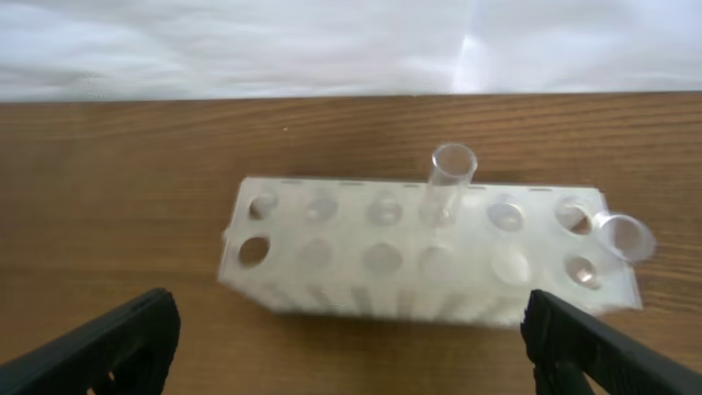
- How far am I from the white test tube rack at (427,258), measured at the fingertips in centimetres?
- 7.6 cm
